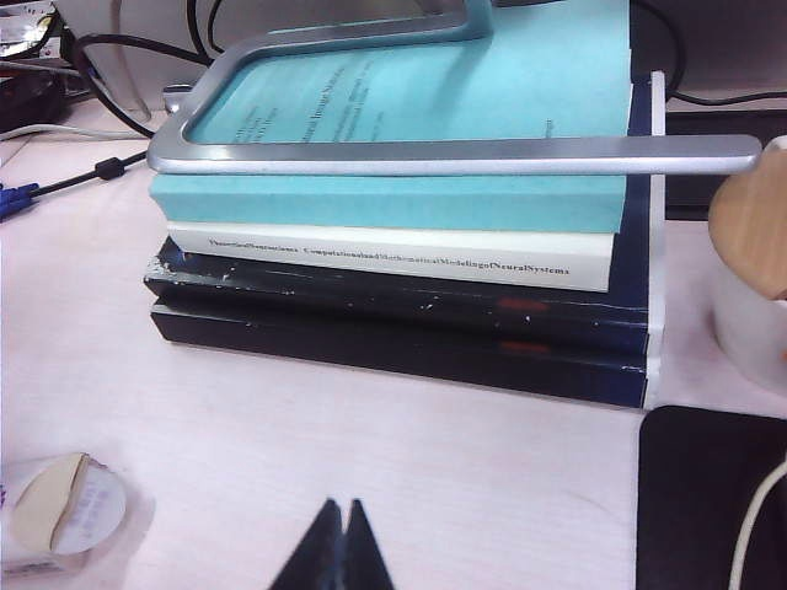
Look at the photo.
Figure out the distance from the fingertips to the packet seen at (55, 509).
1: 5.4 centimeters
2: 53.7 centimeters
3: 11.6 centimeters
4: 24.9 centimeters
4
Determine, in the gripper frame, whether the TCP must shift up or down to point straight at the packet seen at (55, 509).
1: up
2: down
2
